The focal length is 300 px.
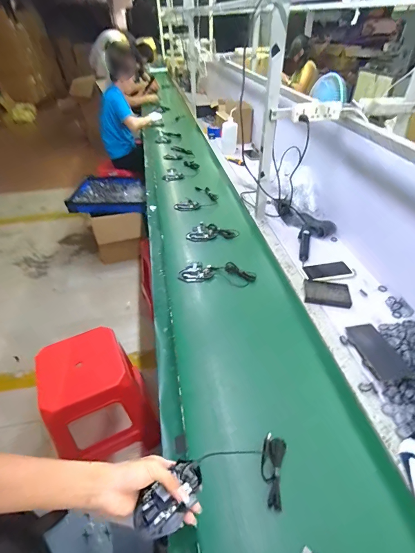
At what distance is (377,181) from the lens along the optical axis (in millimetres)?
1037

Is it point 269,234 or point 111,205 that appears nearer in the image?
point 269,234

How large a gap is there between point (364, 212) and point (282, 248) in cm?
32.6

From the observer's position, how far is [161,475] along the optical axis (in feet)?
1.459

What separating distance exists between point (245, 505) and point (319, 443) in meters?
0.305

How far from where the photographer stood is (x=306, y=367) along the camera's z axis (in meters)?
1.059

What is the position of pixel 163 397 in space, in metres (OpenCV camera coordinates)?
(-0.104, 0.284, 0.701)

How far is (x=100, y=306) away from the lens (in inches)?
72.28

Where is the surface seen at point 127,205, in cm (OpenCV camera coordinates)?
(-52.6, -46.7, 196.0)

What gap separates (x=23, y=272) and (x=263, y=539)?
200.0 cm

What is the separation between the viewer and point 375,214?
1.073 m

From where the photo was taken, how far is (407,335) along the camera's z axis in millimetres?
790

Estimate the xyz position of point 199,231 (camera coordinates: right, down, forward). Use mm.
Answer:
(-30, -178, 1190)

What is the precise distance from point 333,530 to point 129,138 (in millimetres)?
2335

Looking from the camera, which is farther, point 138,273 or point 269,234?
point 138,273

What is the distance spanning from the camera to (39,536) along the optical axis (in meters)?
0.430

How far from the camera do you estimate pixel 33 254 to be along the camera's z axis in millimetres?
2094

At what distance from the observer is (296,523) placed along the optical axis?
0.868 m

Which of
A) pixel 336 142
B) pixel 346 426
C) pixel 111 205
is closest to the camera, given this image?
pixel 346 426

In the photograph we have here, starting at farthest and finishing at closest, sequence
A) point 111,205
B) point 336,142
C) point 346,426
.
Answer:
1. point 111,205
2. point 336,142
3. point 346,426

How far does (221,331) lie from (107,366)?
1.417 ft

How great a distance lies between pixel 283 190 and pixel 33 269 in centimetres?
169.4

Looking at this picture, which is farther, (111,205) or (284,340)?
(111,205)
